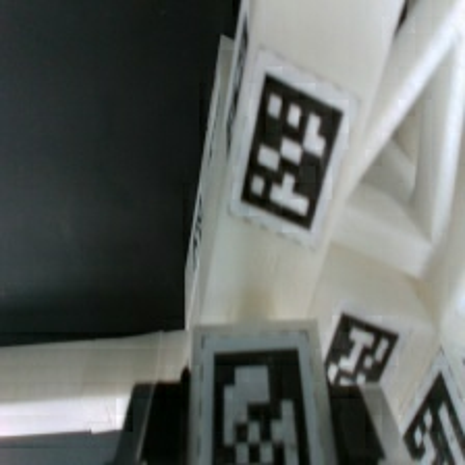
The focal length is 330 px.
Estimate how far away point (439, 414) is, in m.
0.104
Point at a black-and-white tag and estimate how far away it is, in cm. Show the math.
Position in the image: (295, 135)
Endpoints: (245, 134), (338, 163)
Apparent span = sqrt((338 - 245)^2 + (163 - 134)^2) = 97 px
Actual span: about 2.5 cm
Depth = focal length * actual span / apparent span = 330 * 2.5 / 97 = 8.5 cm
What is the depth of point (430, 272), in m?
0.105
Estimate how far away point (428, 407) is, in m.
0.110
